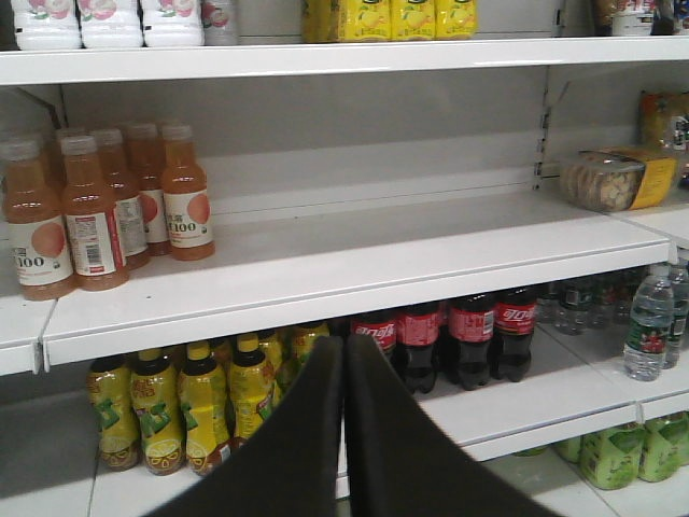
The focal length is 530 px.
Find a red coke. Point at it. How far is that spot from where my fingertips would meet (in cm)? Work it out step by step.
Where the fingertips would meet: at (341, 375), depth ≈ 12.0 cm
Red coke: at (515, 307), depth ≈ 93.0 cm
Forward = object depth - fingertip depth = 93.0 - 12.0 = 81.0 cm
Right of the fingertips ≈ 30.2 cm
Down from the fingertips ≈ 8.4 cm
Total distance = √(forward² + right² + down²) = √(81.0² + 30.2² + 8.4²) = 86.9 cm
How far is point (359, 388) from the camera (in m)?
0.09
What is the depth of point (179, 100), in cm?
88.0
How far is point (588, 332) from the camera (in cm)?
115.7
